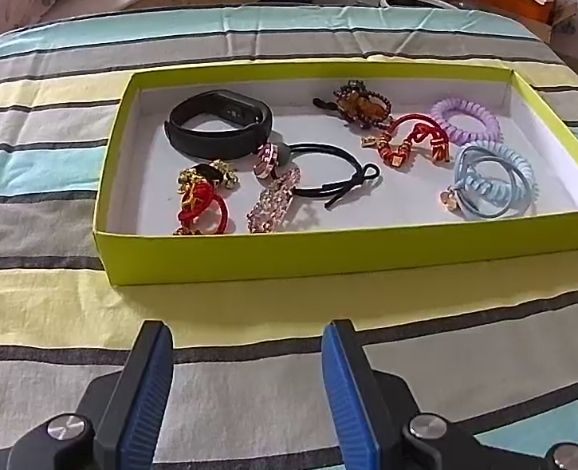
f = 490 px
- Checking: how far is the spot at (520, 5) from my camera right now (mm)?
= 1284
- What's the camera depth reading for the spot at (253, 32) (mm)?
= 415
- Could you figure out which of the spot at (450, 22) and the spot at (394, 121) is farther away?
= spot at (450, 22)
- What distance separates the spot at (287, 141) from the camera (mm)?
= 301
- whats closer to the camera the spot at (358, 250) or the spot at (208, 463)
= spot at (208, 463)
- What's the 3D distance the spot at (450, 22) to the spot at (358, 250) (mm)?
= 358
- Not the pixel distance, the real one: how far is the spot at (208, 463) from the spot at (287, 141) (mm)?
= 197
